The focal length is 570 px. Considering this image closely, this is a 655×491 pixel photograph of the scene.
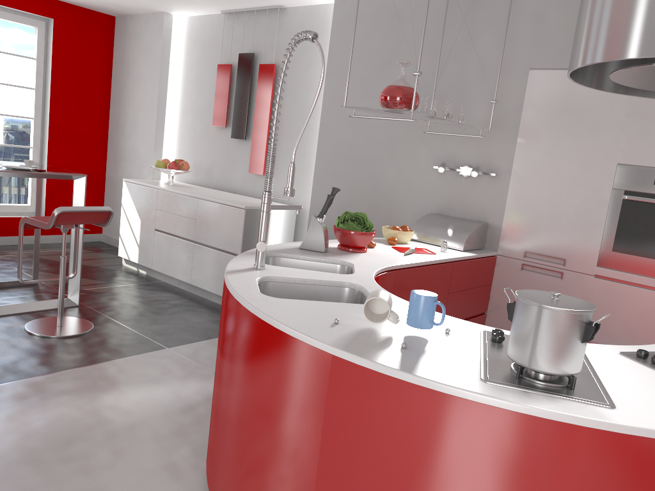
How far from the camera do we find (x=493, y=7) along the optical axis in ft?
11.9

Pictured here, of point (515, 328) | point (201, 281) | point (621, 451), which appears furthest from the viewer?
point (201, 281)

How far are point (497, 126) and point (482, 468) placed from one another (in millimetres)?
2766

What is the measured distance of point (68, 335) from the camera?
3.66m

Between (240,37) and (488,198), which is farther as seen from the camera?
(240,37)

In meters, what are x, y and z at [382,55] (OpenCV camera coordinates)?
(0.40, -1.40, 4.17)

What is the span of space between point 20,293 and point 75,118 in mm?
2621

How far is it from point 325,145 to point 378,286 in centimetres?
251

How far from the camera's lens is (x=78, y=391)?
2.94 meters

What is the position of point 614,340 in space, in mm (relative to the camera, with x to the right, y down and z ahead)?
(1643, 544, 3250)

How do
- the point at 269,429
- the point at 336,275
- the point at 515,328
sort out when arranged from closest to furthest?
the point at 515,328 → the point at 269,429 → the point at 336,275

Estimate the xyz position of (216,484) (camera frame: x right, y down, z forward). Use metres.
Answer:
(-0.39, 0.84, 1.98)

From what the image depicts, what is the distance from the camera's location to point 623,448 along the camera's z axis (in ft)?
3.98

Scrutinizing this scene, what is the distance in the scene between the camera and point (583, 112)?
330 cm

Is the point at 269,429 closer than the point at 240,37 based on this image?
Yes

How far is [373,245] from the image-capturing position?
3173 millimetres

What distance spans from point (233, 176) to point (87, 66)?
2302mm

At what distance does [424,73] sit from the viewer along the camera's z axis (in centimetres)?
396

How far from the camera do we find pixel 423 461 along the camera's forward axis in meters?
1.34

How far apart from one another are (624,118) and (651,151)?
24 cm

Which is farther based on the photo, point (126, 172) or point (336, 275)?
point (126, 172)

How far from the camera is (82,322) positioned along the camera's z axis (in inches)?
155

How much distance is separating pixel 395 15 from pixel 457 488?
140 inches
